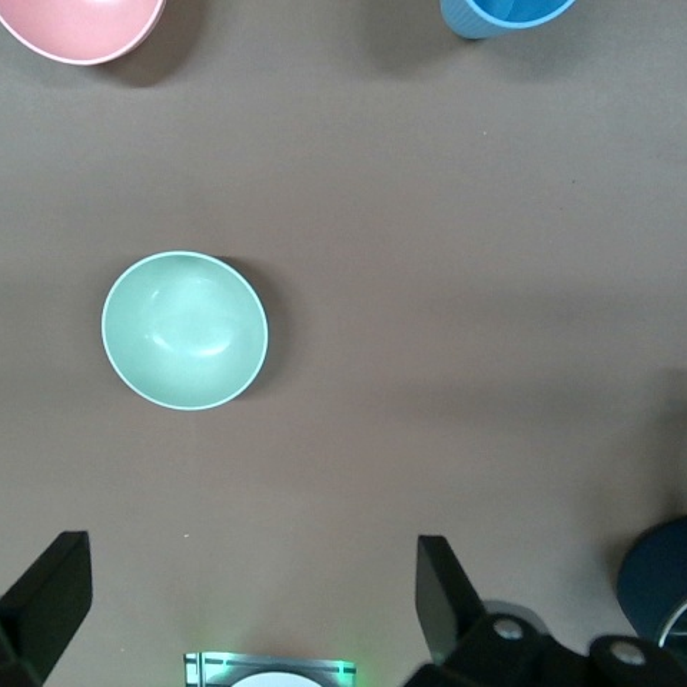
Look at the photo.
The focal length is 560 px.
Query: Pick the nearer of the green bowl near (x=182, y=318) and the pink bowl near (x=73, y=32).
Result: the pink bowl
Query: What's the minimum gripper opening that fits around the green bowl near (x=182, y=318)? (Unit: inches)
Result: About 5.4 inches.
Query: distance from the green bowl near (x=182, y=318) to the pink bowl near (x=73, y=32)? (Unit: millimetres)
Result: Close to 239 millimetres.
